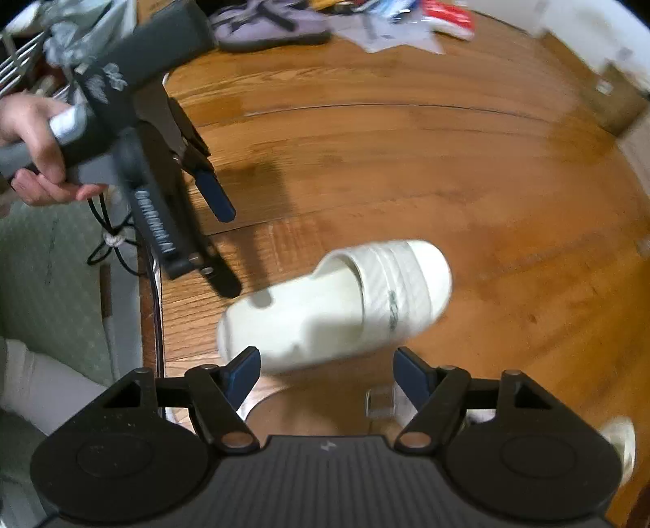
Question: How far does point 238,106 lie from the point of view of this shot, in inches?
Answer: 15.5 in

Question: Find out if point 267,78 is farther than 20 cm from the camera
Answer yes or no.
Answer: yes

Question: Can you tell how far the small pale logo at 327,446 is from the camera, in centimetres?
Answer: 5.4 cm

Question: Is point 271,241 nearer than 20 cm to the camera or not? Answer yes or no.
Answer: no

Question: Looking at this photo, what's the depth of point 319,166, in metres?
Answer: 0.373 m

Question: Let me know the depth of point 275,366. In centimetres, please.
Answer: 28.4 cm

